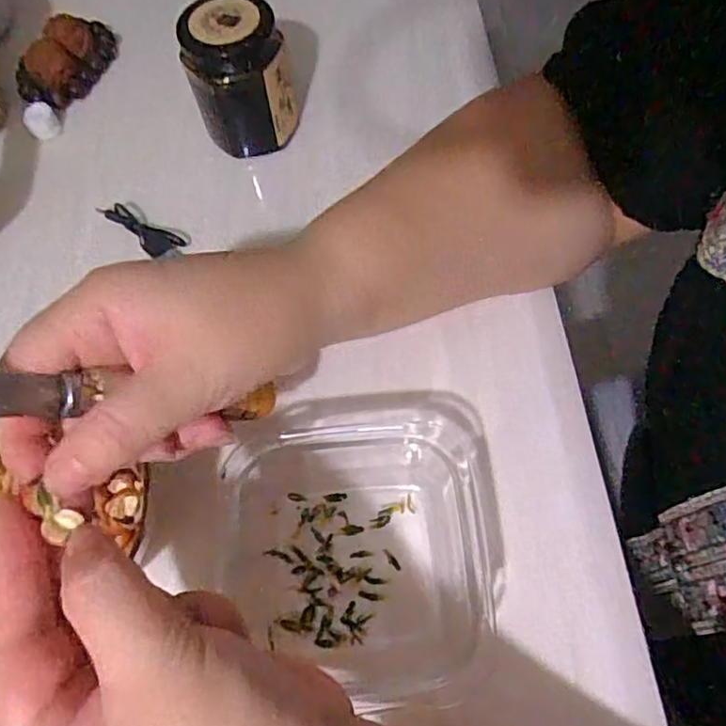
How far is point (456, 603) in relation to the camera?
0.305m

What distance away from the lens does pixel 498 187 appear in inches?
12.26

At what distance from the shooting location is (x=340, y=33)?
48.4cm

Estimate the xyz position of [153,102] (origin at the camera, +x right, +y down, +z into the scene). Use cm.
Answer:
(-16.3, -20.4, 48.9)

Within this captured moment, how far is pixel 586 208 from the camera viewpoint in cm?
33.2

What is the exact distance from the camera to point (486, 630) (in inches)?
11.76

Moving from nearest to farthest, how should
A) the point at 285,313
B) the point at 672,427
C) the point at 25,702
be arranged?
the point at 25,702
the point at 285,313
the point at 672,427

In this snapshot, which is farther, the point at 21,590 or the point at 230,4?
the point at 230,4

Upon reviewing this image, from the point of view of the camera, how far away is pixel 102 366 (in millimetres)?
237

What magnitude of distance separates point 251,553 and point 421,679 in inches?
3.90

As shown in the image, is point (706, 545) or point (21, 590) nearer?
point (21, 590)

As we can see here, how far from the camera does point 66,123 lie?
47.0 cm

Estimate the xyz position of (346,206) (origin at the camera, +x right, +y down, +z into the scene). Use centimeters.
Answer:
(-0.8, -7.2, 28.8)

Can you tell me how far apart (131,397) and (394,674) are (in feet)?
0.583

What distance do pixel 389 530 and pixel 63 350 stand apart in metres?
0.177

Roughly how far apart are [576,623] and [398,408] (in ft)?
0.452

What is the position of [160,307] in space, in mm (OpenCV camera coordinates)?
(-74, -20, 231)

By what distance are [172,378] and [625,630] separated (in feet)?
0.800

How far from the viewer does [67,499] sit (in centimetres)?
22.0

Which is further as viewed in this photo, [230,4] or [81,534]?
[230,4]

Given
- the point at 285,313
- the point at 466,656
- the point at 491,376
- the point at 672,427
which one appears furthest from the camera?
the point at 672,427

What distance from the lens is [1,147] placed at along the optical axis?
472 mm

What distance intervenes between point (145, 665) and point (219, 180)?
0.340 metres
